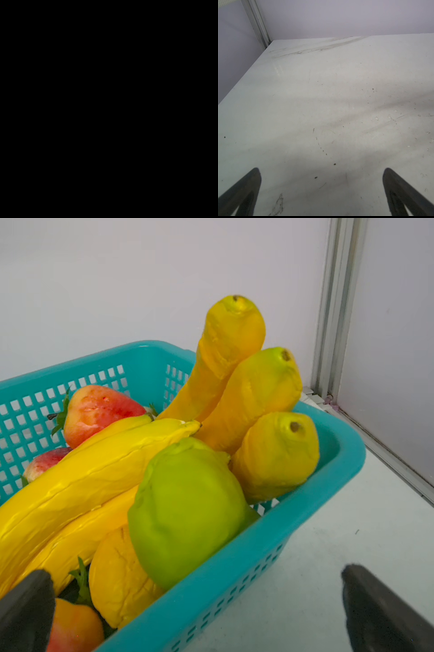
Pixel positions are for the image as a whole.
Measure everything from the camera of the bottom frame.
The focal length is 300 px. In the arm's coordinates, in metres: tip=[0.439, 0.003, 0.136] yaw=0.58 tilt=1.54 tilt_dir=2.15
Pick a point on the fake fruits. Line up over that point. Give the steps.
Fake fruits: at (67, 494)
Going straight down, the gripper lands at: (193, 613)
Error right in the picture ≈ -0.079 m
Error up in the picture ≈ 0.083 m
Picture right, in the arm's axes = (cos(yaw), sin(yaw)) = (cos(0.58), sin(0.58)) = (0.836, 0.548)
Picture up, in the arm's axes = (-sin(yaw), cos(yaw)) = (-0.548, 0.836)
Move = error right * picture right + error up * picture up = -0.079 * (0.836, 0.548) + 0.083 * (-0.548, 0.836) = (-0.112, 0.026) m
New position = tip + move = (0.439, 0.003) + (-0.112, 0.026) = (0.327, 0.029) m
Length of the move = sqrt((-0.112)^2 + 0.026^2) = 0.115 m
Lined up before moving (within 0.02 m)? 0.115 >= 0.02, so no
